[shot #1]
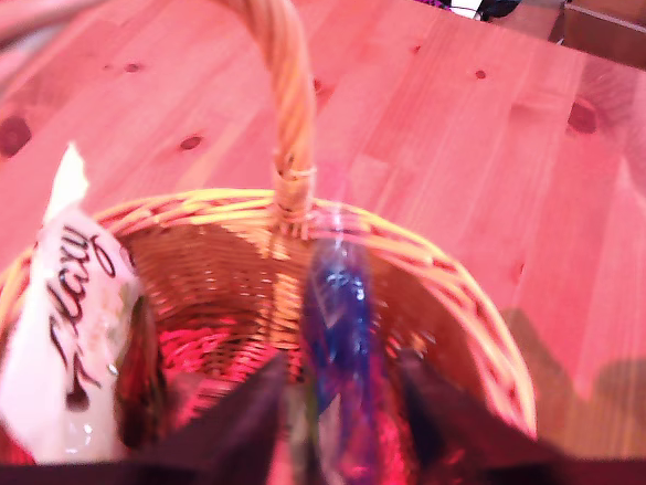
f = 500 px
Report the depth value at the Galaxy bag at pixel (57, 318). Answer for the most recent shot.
~6 inches
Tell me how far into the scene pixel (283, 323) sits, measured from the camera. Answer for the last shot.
~11 inches
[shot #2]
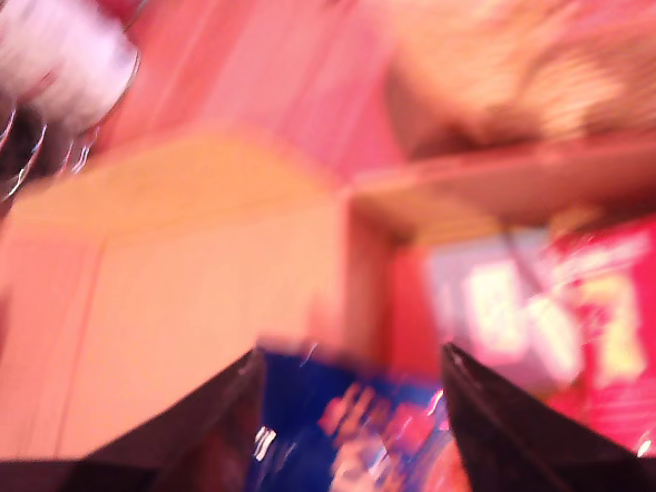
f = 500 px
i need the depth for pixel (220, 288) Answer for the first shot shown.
~10 inches
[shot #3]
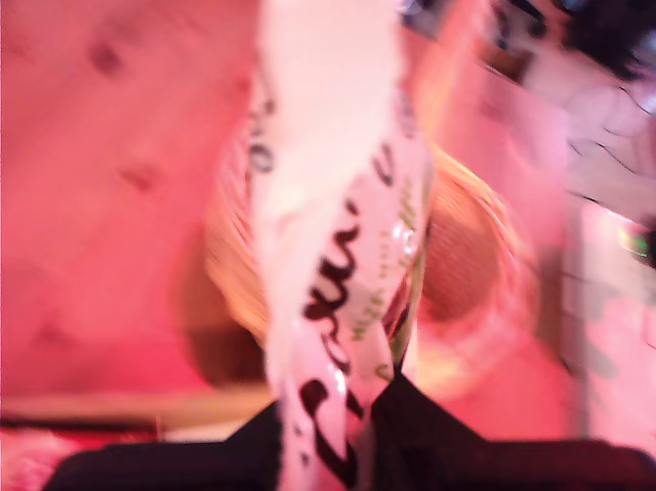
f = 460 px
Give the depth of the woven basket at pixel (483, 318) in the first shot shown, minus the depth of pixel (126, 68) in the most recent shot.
-11 inches
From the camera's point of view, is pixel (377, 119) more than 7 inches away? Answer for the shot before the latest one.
yep
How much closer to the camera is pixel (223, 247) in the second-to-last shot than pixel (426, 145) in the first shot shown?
5 inches
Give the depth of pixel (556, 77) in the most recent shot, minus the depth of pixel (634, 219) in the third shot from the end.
70 inches
